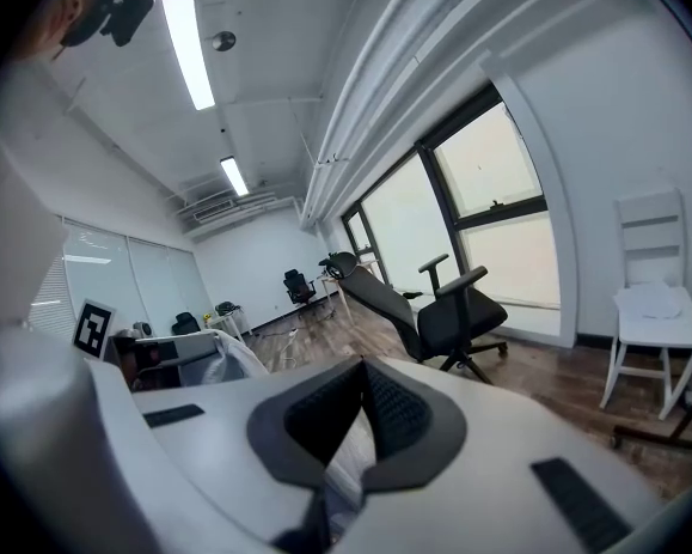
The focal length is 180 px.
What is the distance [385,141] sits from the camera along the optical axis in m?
1.436

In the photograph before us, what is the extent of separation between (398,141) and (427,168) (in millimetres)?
369

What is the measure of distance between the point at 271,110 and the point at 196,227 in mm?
3246

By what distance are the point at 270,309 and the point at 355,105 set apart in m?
4.317

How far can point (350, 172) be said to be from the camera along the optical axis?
2.201m

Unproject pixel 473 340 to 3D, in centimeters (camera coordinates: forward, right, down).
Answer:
(125.7, 105.4, 54.5)

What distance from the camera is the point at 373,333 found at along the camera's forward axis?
2.086 meters

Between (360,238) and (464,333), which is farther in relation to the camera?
(360,238)

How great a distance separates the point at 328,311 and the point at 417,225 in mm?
2431

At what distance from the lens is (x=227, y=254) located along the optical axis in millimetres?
4015

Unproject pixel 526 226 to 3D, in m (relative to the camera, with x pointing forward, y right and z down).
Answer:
(0.912, 1.298, -0.352)

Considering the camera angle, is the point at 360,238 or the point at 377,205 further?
the point at 360,238

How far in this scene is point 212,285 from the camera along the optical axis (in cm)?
387.7

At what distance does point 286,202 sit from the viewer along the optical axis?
164.23 inches

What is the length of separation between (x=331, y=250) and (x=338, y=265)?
11.740 feet

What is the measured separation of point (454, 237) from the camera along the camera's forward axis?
149.2 centimetres

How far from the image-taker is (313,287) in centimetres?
433.4

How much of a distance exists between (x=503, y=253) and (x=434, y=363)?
1.065m

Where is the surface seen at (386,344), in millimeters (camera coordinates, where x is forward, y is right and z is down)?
(1756, 406, 687)

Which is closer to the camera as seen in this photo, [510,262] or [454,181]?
[510,262]

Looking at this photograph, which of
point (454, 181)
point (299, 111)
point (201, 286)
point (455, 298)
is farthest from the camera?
point (201, 286)

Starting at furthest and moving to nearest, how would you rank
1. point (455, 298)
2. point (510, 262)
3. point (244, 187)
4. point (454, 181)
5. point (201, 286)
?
point (201, 286)
point (244, 187)
point (454, 181)
point (510, 262)
point (455, 298)

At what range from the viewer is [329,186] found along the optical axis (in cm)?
244.7
